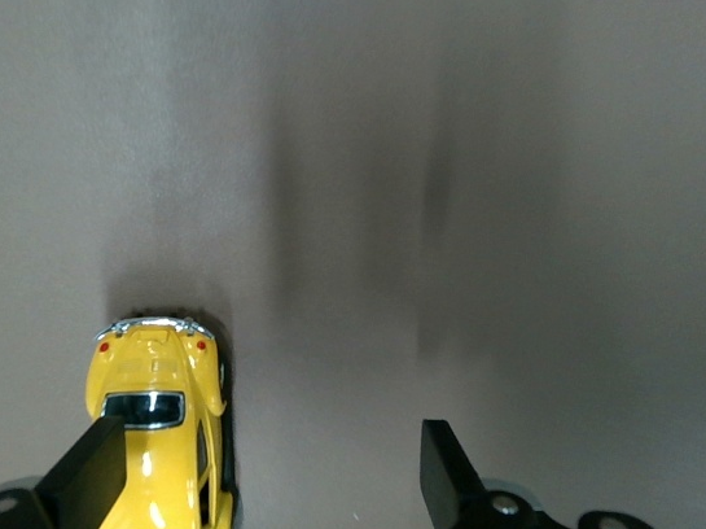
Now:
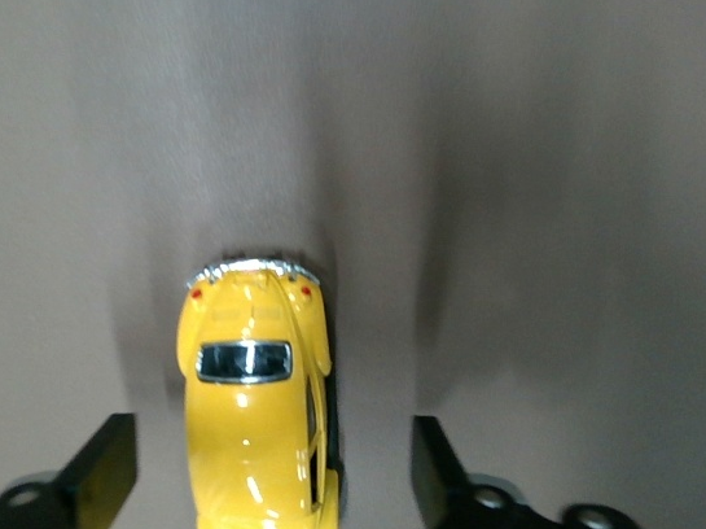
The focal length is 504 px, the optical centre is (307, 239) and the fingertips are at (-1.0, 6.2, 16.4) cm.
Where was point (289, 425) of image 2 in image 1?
[180, 464]
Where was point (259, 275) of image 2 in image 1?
[161, 330]
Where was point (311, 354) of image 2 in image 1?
[204, 400]
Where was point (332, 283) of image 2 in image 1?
[228, 332]
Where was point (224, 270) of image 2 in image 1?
[131, 325]
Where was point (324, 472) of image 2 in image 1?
[216, 498]
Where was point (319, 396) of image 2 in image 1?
[210, 434]
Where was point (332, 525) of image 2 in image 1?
out of view
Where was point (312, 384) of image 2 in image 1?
[204, 426]
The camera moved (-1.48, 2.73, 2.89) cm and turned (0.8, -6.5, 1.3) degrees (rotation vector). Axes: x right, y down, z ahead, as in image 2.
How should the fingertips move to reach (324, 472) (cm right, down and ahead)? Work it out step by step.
Same point in image 1: (216, 498)
Lens distortion: small
With the camera's turn undone = (216, 498) rotated by (-0.8, 6.5, -1.3) degrees = (280, 505)
Parallax in x = 280 - 324 = -44 px
Pixels from centre = 280 - 307 = -27 px
Depth = (focal length * move right - pixels from centre * move ahead) / parallax = (504 * (-1.48) - (-27) * 2.89) / (-44) = (-745.92 - (-78.03)) / (-44) = -667.89 / (-44) = 15.2 cm
Right of the camera = (x - centre x) * depth / focal length = (324 - 307) * 15.2 / 504 = 0.5 cm
Down from the camera = (y - centre y) * depth / focal length = (472 - 239) * 15.2 / 504 = 7.0 cm
Offset = (right, down, depth) - fingertips = (0.5, 7.0, 15.2) - (-1.0, 6.2, 16.4) = (1.5, 0.8, -1.2) cm
Between the fingers? yes
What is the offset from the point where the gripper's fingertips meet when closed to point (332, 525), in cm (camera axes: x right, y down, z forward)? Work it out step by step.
Same point in image 1: out of view, so can't triangulate
Estimated depth ~ 15.8 cm
Right of the camera = (x - centre x) * depth / focal length = (332 - 307) * 15.8 / 504 = 0.8 cm
Down from the camera = (y - centre y) * depth / focal length = (525 - 239) * 15.8 / 504 = 9.0 cm
Offset = (right, down, depth) - fingertips = (0.8, 9.0, 15.8) - (-1.0, 6.2, 16.4) = (1.8, 2.8, -0.6) cm
Between the fingers? no
